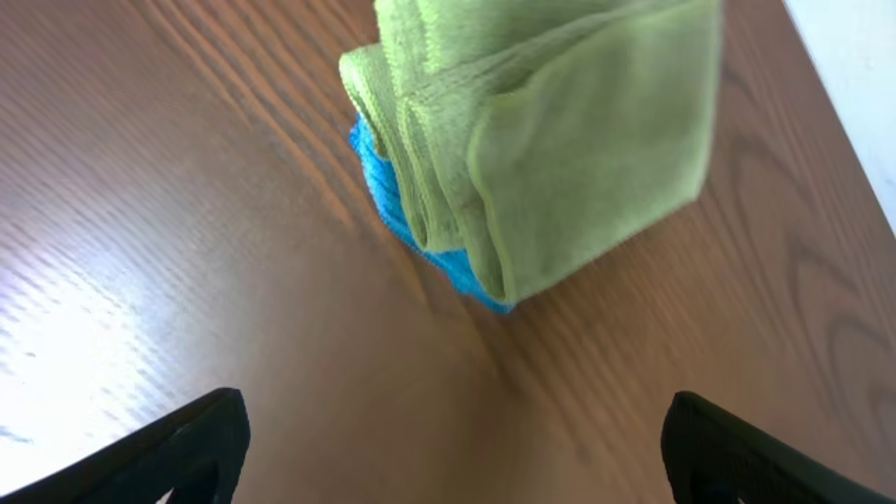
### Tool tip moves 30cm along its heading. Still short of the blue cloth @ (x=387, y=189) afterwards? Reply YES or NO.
NO

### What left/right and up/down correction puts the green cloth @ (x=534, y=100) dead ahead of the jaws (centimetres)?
right by 3.3cm; up by 4.8cm

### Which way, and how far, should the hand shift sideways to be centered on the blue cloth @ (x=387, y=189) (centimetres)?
left by 3.3cm

